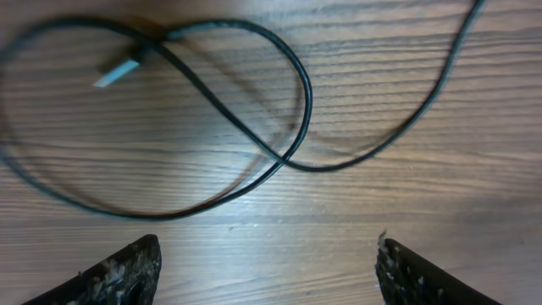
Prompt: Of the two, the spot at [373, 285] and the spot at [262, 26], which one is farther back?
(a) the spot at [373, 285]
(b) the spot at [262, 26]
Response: (a) the spot at [373, 285]

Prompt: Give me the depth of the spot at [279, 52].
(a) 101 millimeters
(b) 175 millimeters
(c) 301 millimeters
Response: (b) 175 millimeters

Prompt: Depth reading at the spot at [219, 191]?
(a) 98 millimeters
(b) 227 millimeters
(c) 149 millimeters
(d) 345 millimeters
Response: (b) 227 millimeters

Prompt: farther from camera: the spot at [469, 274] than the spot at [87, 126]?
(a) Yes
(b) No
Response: (a) Yes

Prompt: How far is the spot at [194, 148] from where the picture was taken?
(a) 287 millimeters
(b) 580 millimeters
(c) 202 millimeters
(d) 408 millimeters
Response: (c) 202 millimeters

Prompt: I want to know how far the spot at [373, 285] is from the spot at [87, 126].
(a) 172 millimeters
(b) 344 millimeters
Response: (b) 344 millimeters

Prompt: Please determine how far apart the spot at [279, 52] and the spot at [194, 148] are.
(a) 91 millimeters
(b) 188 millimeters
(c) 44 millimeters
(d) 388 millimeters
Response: (a) 91 millimeters

